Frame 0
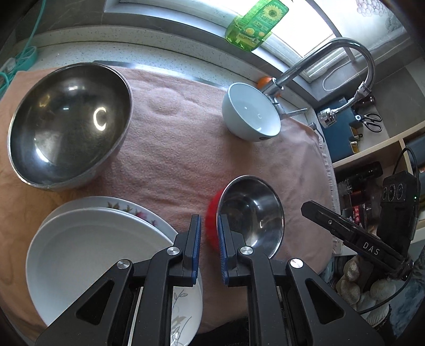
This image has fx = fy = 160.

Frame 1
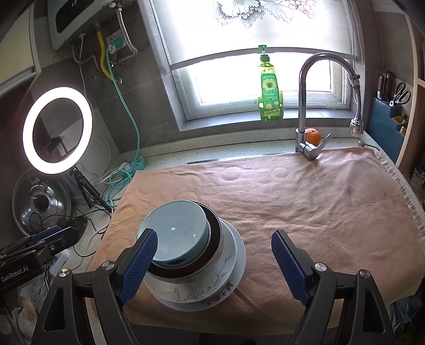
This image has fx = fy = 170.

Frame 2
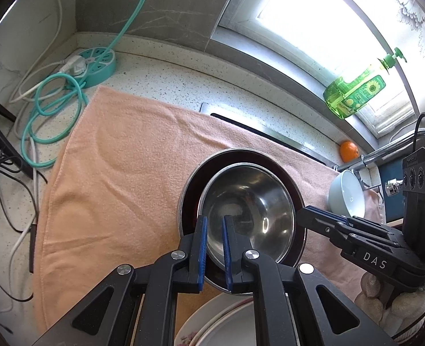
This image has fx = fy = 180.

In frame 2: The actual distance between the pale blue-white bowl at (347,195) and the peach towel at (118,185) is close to 41.7cm.
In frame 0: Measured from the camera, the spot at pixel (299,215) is 31.1cm away.
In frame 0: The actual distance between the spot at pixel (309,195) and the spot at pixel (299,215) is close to 7.8cm.
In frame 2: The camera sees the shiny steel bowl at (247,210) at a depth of 18.1cm.
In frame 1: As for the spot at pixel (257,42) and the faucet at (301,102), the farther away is the spot at pixel (257,42).
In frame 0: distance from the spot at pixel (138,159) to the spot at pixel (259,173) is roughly 20.0cm
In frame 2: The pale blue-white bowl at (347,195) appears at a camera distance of 29.5cm.
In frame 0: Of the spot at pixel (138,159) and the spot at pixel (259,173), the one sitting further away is the spot at pixel (259,173).
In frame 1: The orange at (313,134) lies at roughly 53.2cm from the camera.
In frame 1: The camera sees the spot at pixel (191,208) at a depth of 26.1cm.
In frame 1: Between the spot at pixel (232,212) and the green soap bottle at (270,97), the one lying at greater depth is the green soap bottle at (270,97).
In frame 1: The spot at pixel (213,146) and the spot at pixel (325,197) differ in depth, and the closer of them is the spot at pixel (325,197).
